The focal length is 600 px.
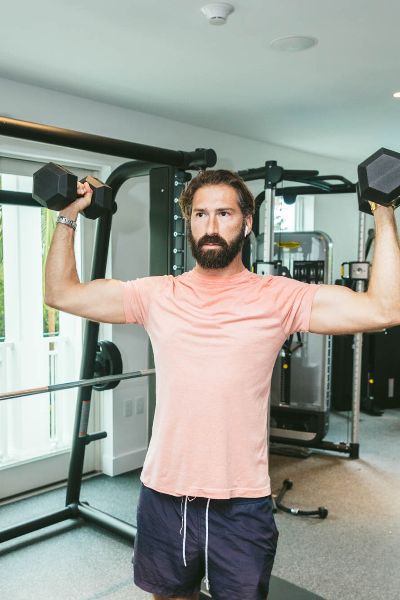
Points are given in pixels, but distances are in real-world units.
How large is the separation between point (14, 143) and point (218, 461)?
2416 mm

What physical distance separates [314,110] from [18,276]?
7.38ft

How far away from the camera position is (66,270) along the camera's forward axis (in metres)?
1.62

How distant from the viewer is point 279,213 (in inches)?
234

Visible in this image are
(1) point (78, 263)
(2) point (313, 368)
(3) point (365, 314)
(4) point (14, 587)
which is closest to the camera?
(3) point (365, 314)

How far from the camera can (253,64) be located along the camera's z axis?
9.92ft

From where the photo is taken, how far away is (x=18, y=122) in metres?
1.91

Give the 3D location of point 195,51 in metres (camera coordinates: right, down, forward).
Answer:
(-0.02, -1.17, 2.81)

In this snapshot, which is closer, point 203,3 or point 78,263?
point 203,3

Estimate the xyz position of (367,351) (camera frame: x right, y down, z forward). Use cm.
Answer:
(159, 49, 579)

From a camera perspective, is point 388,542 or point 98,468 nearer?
point 388,542

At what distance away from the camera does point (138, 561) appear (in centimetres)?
157

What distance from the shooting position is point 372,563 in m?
2.88

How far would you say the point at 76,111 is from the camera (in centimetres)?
354

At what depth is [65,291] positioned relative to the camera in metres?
1.62

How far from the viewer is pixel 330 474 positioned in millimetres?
4052

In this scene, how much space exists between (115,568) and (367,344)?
373 cm

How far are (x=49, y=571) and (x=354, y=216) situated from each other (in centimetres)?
500

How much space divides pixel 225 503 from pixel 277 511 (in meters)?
2.06

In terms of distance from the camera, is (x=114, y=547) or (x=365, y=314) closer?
(x=365, y=314)

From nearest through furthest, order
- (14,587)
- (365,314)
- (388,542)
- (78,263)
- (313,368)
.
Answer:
(365,314)
(14,587)
(388,542)
(78,263)
(313,368)

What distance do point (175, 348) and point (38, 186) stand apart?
0.58 m

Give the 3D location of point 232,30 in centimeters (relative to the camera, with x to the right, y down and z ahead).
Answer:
(14, -115, 256)
